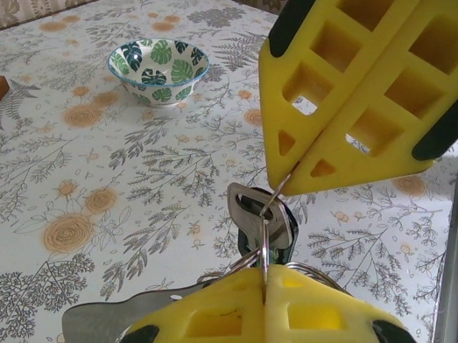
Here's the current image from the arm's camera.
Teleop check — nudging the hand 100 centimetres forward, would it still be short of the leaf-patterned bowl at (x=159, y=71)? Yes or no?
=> No.
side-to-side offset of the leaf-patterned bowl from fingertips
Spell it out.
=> Left: fourteen centimetres.
